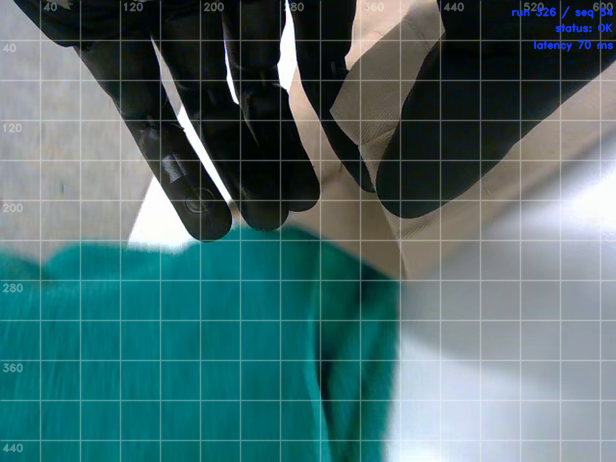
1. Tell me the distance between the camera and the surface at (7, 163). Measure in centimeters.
45.5 cm
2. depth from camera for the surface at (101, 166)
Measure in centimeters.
52.0 cm
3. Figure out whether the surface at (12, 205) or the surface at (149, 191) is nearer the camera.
The surface at (12, 205)
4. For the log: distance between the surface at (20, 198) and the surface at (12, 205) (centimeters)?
1.2 cm
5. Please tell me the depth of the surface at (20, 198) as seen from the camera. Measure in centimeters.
46.8 cm
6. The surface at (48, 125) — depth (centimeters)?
47.5 cm
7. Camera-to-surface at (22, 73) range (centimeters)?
45.2 cm
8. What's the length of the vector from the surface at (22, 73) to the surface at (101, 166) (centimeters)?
13.5 cm
